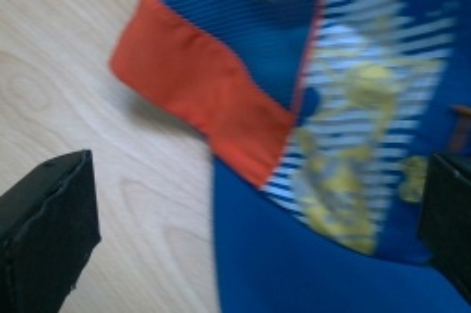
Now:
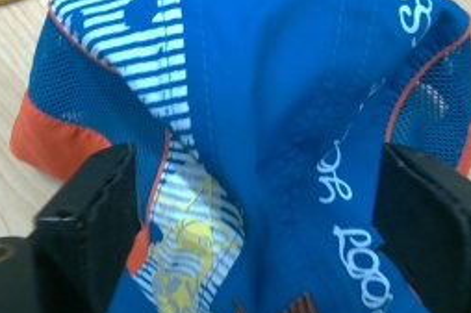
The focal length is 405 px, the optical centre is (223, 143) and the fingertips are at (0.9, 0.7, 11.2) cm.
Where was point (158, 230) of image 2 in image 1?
[315, 95]
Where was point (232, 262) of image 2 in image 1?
[435, 79]
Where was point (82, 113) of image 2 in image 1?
[204, 12]
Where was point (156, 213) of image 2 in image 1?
[316, 73]
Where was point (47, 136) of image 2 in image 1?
[162, 40]
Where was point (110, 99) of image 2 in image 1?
out of view
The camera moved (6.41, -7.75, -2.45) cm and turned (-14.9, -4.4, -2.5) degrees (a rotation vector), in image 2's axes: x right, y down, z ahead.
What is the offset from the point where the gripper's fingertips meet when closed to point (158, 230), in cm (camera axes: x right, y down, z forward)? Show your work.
Match in image 1: (315, 95)
Lens distortion: small
With the camera's turn undone = (315, 95) rotated by (14.9, 4.4, 2.5) degrees = (361, -15)
Shift in y = -15 − 230 = -245 px
Pixels from centre = -15 − 143 = -158 px
Depth = (focal length × move down − pixels from centre × move ahead) / shift = (405 × (-7.75) − (-158) × (-2.45)) / (-245) = (-3138.75 − 387.1) / (-245) = -3525.85 / (-245) = 14.4 cm
Right of the camera = (x − centre x) × depth / focal length = (158 − 223) × 14.4 / 405 = -2.3 cm
Down from the camera = (y − centre y) × depth / focal length = (230 − 143) × 14.4 / 405 = 3.1 cm
From the fingertips = (right, down, depth) − fingertips = (-2.3, 3.1, 14.4) − (0.9, 0.7, 11.2) = (-3.2, 2.4, 3.2) cm
Between the fingers? no
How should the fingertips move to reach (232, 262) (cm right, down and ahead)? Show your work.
Match in image 1: (435, 79)
Lens distortion: small
With the camera's turn undone = (435, 79) rotated by (14.9, 4.4, 2.5) degrees = (501, -31)
Shift in y = -31 − 262 = -293 px
Pixels from centre = -31 − 143 = -174 px
Depth = (focal length × move down − pixels from centre × move ahead) / shift = (405 × (-7.75) − (-174) × (-2.45)) / (-293) = (-3138.75 − 426.3) / (-293) = -3565.05 / (-293) = 12.2 cm
Right of the camera = (x − centre x) × depth / focal length = (232 − 223) × 12.2 / 405 = 0.3 cm
Down from the camera = (y − centre y) × depth / focal length = (262 − 143) × 12.2 / 405 = 3.6 cm
From the fingertips = (right, down, depth) − fingertips = (0.3, 3.6, 12.2) − (0.9, 0.7, 11.2) = (-0.6, 2.9, 1.0) cm
Between the fingers? no
